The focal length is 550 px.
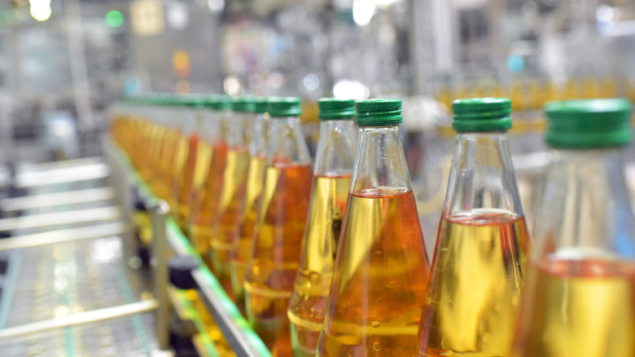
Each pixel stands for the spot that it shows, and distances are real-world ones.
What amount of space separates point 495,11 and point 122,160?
893cm

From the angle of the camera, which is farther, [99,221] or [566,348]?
[99,221]

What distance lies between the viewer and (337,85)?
22.3 feet

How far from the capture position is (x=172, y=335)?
93 centimetres

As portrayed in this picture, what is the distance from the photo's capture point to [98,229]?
185 centimetres

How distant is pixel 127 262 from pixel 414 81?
10.2 ft

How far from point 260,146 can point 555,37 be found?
7749 millimetres

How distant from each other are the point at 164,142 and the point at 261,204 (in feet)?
3.39

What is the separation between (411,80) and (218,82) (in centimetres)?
713

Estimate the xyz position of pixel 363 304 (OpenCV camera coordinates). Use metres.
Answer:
(0.04, 0.10, 0.43)

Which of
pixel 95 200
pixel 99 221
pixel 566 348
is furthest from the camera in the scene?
pixel 95 200

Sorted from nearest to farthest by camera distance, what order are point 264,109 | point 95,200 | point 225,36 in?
point 264,109 < point 95,200 < point 225,36

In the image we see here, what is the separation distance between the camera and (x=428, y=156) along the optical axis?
198 inches

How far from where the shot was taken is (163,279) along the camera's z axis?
3.15ft

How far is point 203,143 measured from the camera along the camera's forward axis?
3.58 feet

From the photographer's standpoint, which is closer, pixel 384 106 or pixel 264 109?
pixel 384 106

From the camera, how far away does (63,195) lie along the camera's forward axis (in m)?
2.64

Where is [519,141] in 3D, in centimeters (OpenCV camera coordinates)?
(231, -42, 629)

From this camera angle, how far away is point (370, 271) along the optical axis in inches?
17.1

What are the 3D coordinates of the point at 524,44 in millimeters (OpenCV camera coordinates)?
(3719, -2404, 9898)

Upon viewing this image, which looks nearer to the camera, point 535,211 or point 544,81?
point 535,211

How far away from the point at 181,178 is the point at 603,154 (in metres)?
1.09

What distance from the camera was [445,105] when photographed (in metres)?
5.38
